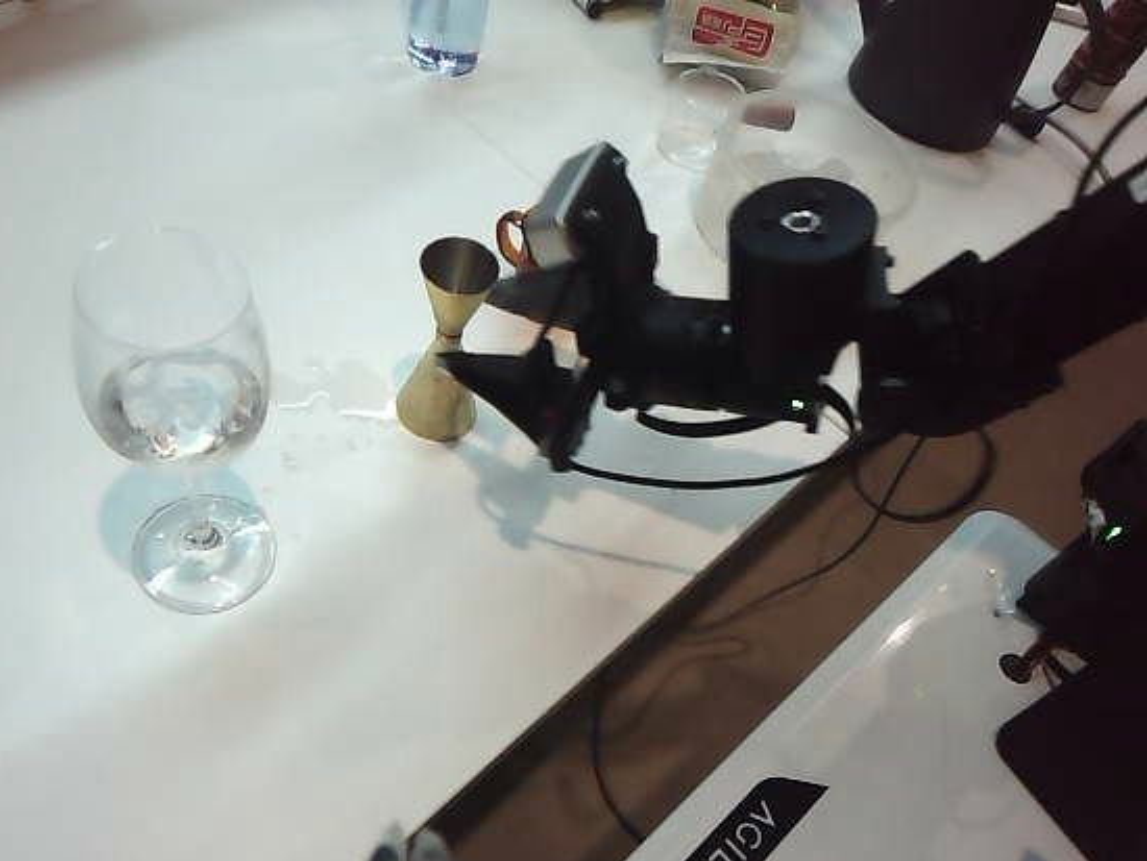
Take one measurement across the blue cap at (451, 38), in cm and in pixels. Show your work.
Actual span ≈ 6.4 cm
Opposite edges: (405, 38), (482, 38)
Apparent span = 482 − 405 = 77 px
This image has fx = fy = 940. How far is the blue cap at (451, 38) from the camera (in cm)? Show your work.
Depth = focal length × actual span / apparent span = 940 × 6.4 / 77 = 78.1 cm
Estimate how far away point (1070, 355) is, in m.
0.406
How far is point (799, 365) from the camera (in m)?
0.432
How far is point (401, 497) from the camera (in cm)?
56.8
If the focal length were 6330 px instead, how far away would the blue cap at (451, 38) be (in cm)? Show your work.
Depth = focal length × actual span / apparent span = 6330 × 6.4 / 77 = 526.1 cm
